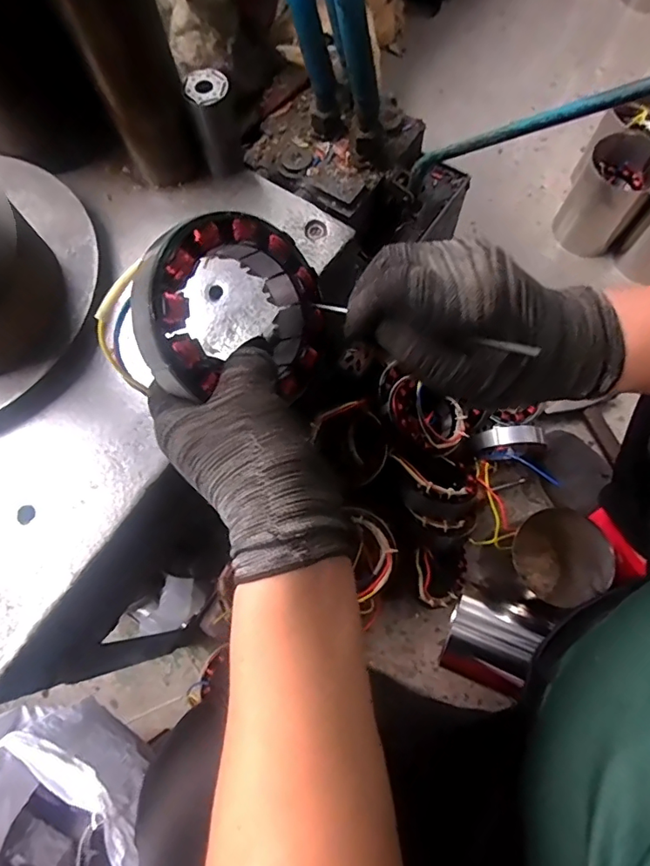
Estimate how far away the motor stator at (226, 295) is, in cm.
29.9
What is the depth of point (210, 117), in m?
0.412
